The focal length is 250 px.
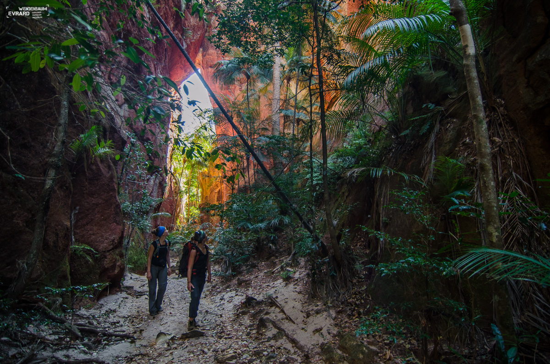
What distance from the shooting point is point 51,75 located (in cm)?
407

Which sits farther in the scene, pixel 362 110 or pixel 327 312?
pixel 362 110

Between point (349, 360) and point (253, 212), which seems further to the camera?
point (253, 212)

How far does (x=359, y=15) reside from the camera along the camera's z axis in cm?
430

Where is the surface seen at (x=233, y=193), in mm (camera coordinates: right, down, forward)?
(-1387, 394, 8172)

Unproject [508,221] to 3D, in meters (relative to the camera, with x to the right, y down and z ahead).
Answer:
(2.34, 0.40, 2.48)

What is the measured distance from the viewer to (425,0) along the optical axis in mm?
3682

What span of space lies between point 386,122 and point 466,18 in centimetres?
328

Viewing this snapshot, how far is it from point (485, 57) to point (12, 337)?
686 centimetres

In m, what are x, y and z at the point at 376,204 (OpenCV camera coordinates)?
(1.88, 0.42, 4.57)

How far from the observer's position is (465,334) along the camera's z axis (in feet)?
7.97

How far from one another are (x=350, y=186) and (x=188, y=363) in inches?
191

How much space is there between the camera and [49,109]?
4.05m

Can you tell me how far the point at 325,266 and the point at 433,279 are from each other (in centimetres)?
228

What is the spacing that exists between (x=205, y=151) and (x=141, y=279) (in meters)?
6.34

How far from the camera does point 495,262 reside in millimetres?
1725

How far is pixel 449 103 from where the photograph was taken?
3.85m

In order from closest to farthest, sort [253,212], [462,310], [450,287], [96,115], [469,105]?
[462,310] < [450,287] < [469,105] < [96,115] < [253,212]

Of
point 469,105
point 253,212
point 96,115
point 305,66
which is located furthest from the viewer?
point 253,212

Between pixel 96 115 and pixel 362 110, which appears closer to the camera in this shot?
pixel 362 110

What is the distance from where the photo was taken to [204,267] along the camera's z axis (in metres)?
4.36

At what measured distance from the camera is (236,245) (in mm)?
8016

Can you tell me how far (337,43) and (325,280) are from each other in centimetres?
448
